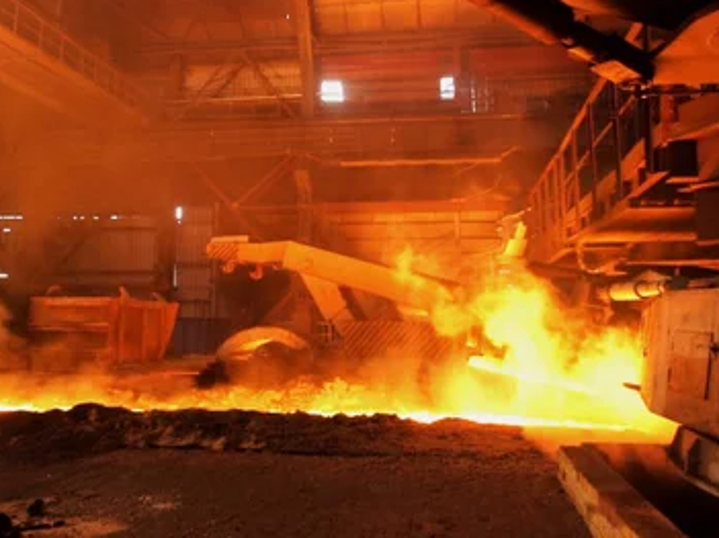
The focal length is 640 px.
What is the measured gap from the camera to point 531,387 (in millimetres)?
10040

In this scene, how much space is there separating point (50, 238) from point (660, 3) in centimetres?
1777

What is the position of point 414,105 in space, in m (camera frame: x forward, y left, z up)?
(18.23, -1.61, 4.74)

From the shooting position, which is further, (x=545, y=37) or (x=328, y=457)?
(x=328, y=457)

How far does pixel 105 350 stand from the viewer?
1203 centimetres

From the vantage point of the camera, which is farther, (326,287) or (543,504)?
(326,287)

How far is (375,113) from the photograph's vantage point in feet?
55.7

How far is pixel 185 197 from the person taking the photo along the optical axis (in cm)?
1681

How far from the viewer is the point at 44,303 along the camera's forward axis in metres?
12.2

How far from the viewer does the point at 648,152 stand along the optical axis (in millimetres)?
4843

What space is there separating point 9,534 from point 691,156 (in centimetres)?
521

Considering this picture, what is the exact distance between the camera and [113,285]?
1811 cm

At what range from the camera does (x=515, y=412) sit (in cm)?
1017

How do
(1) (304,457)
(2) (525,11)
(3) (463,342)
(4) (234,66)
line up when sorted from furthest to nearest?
(4) (234,66) → (3) (463,342) → (1) (304,457) → (2) (525,11)

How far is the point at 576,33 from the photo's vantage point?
2.67 m

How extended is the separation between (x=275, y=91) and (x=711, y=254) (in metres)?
15.0

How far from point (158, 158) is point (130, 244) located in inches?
132

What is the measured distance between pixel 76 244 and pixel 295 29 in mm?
8789

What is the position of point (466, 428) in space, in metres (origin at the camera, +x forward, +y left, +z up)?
(7.01, -1.17, -1.74)

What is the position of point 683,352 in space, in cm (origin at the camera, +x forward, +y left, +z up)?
(401, -206, -53)

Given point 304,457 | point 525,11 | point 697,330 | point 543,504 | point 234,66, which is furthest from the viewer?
point 234,66

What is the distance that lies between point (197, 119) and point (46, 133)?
3949 millimetres

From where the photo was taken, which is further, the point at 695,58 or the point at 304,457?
the point at 304,457
